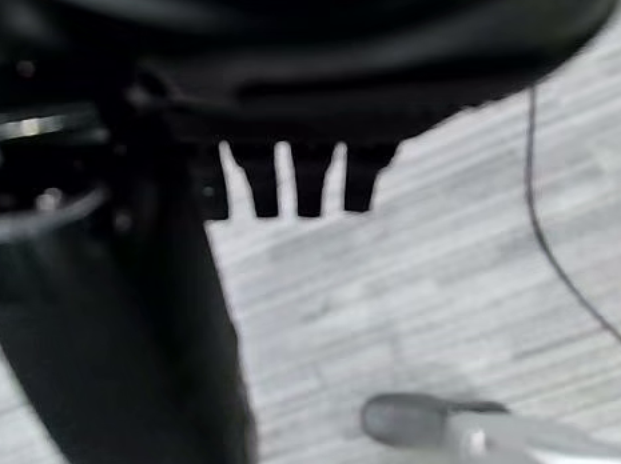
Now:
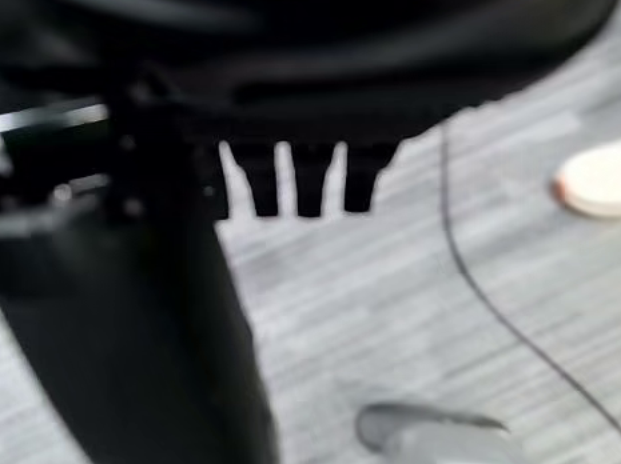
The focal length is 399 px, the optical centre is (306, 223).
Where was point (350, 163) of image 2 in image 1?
on the gripper
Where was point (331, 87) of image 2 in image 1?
on the gripper
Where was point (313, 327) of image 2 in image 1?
[377, 297]
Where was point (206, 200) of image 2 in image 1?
on the gripper
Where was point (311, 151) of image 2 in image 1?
on the gripper
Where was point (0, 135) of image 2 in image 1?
on the gripper
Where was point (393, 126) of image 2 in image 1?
on the gripper
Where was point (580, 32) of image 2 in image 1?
on the gripper
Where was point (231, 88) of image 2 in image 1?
on the gripper
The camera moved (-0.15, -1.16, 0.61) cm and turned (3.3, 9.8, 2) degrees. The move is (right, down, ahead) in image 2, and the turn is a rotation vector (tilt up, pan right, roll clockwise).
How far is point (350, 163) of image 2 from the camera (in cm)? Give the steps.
Same point in image 1: it moves with the camera, so can't triangulate
Depth by eye: about 13.9 cm
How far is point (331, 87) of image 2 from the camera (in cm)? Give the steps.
Same point in image 1: it moves with the camera, so can't triangulate
Depth by eye: about 5.7 cm
